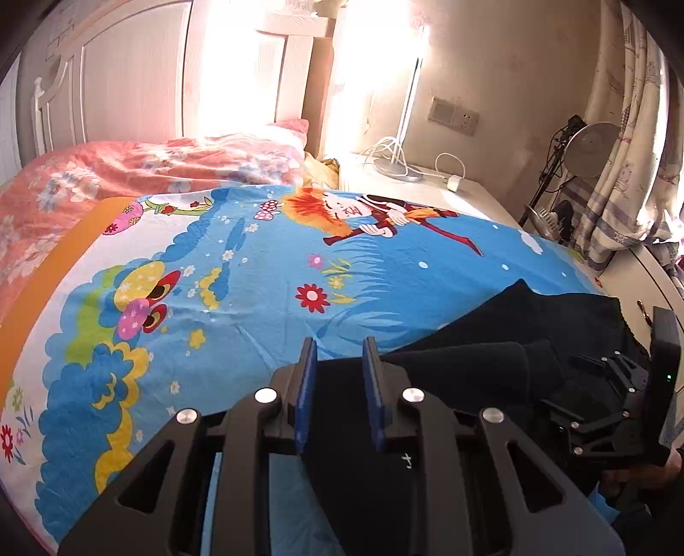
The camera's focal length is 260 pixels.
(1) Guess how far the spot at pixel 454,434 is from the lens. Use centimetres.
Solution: 5.8
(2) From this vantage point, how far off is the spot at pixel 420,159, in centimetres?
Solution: 78.2
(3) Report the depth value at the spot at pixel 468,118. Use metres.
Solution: 0.674
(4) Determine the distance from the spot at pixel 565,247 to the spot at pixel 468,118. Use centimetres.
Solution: 50.8
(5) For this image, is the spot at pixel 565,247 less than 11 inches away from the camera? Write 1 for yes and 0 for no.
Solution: 0
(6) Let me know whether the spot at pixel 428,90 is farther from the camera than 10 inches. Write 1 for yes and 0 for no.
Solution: 1
